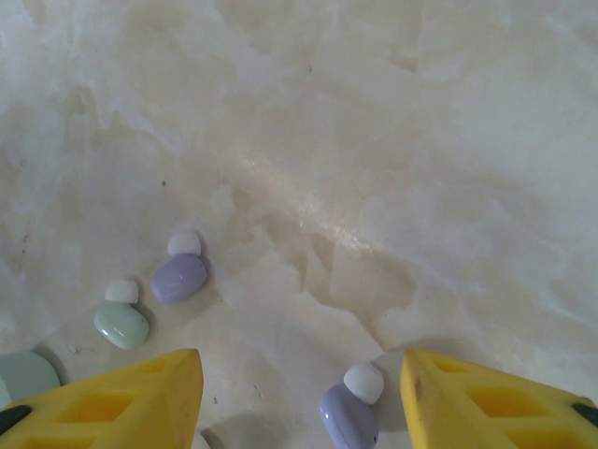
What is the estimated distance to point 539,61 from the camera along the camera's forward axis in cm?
11.4

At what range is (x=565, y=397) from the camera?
6.6 centimetres

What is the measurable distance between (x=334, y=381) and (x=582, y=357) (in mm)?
75

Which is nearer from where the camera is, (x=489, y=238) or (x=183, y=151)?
(x=489, y=238)

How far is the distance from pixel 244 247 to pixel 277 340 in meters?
0.04

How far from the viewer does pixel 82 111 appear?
0.17 m

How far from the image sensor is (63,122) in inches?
6.70

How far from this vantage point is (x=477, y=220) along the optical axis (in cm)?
11.7

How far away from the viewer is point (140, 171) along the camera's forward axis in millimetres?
155

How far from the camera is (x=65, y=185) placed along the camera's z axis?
0.548ft

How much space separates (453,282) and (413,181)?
0.04 metres

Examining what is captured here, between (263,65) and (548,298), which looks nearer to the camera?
(548,298)

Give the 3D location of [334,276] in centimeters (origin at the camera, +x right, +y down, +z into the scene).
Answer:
(1.2, 1.7, 12.9)

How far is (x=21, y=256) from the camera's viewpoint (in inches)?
6.77

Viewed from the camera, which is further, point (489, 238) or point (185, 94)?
point (185, 94)

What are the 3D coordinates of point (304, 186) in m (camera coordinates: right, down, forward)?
(0.002, -0.015, 0.134)

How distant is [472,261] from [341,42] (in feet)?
0.29

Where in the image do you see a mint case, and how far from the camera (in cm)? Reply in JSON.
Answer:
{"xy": [20, 375], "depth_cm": 14.6}
